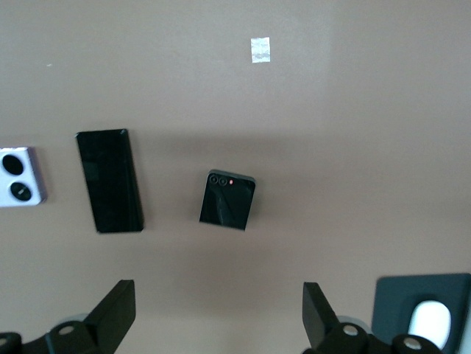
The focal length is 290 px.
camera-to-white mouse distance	49.1 cm
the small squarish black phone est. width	7.0 cm
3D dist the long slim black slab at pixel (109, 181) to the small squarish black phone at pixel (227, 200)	17.3 cm
